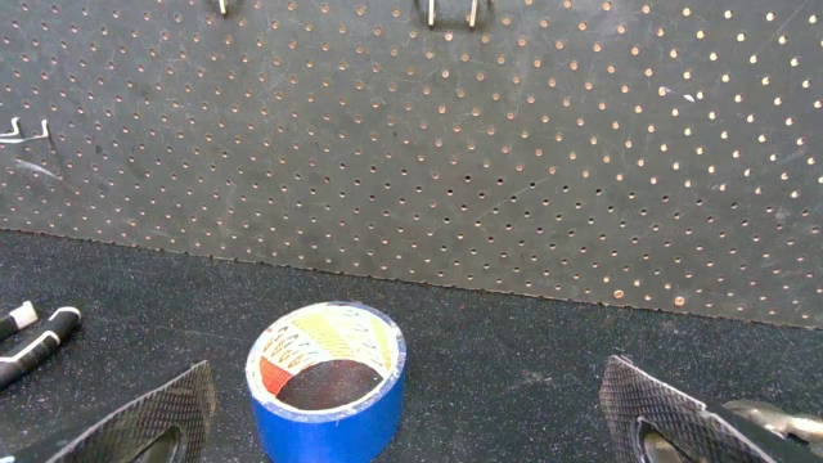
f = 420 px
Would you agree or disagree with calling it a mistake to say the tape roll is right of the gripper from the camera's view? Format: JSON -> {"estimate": "agree"}
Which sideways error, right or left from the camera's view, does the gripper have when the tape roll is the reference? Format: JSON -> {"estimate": "right"}
